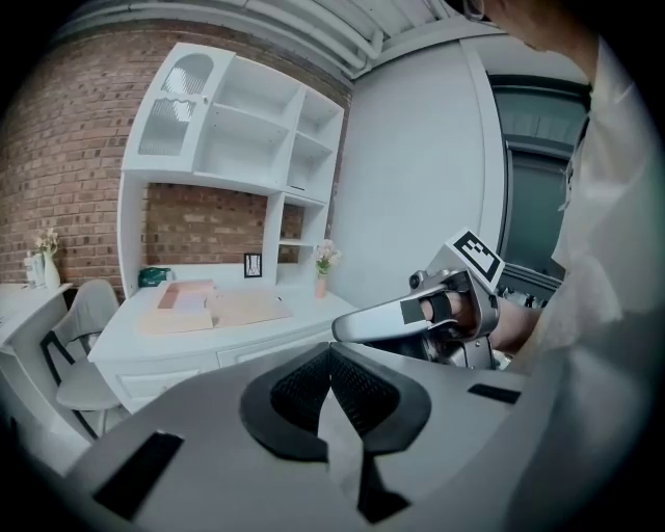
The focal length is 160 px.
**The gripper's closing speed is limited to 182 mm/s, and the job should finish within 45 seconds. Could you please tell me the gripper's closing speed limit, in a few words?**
182 mm/s

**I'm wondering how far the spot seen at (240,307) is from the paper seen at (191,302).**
roughly 21.0 centimetres

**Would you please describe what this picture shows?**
A fisheye view shows a gripper in front of a white desk with shelves against a brick wall, while a person at the right holds another device.

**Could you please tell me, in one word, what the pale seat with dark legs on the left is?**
Chair

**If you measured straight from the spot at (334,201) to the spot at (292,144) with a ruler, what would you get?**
roughly 62.1 centimetres

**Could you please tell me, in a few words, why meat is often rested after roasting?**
To help it keep its juices

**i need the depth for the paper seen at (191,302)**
roughly 50.3 centimetres

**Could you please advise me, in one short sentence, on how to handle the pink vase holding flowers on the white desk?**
Grip the vase gently around its body and keep it upright.

